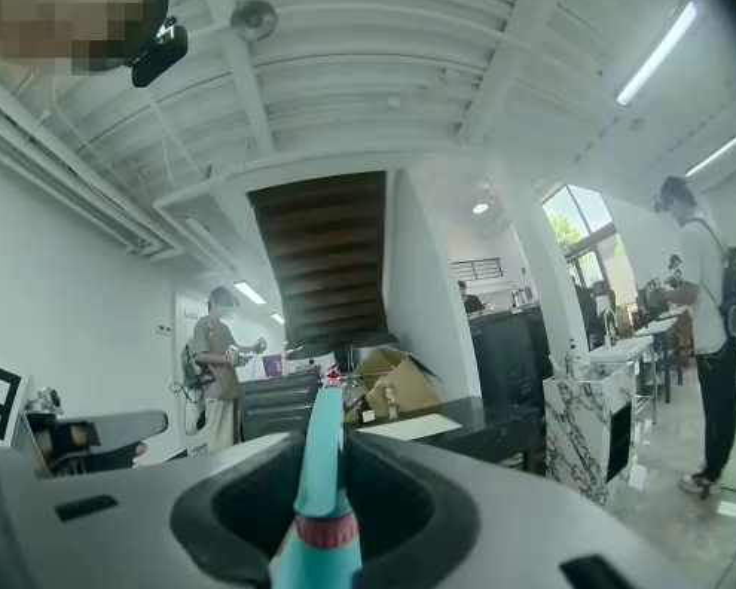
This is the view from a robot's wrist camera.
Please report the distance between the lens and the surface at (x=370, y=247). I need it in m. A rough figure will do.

Estimated at 2.55 metres.

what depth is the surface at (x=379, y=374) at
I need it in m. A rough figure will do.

The depth is 1.43 metres.

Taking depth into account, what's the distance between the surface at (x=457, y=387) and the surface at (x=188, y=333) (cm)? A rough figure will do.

About 302 centimetres.

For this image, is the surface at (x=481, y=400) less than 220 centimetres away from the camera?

Yes

